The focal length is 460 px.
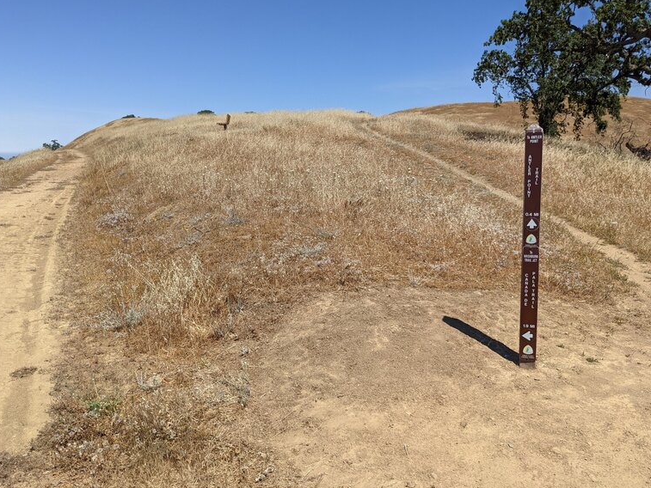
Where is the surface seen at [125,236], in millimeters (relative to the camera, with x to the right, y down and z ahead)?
(-4268, -158, 9893)

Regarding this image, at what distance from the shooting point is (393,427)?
154 inches

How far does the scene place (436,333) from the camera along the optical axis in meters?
5.19

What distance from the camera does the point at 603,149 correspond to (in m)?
18.8

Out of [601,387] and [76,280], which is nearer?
[601,387]

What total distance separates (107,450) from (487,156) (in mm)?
15570

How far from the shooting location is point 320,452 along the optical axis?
373cm

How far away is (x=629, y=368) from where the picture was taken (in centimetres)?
472

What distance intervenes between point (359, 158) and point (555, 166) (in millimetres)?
5841

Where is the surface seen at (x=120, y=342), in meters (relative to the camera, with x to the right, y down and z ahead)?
(-2.52, 1.21, 5.70)

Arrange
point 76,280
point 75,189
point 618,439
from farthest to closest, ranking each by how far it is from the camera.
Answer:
point 75,189 → point 76,280 → point 618,439

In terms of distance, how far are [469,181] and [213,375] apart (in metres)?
10.5

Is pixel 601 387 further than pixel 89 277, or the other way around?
pixel 89 277

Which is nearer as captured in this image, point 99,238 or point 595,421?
point 595,421

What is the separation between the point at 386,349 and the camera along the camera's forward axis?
194 inches

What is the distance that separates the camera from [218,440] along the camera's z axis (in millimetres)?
3916

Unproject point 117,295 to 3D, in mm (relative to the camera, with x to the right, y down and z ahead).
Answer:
(-3063, 764, 6811)

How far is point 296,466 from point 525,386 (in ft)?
7.46

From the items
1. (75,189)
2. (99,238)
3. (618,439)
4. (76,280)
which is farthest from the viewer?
(75,189)

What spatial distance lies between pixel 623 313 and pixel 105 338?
6.66 metres

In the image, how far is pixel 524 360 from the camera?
4.66 metres

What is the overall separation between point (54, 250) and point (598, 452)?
9.86 m

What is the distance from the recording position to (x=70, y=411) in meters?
4.35
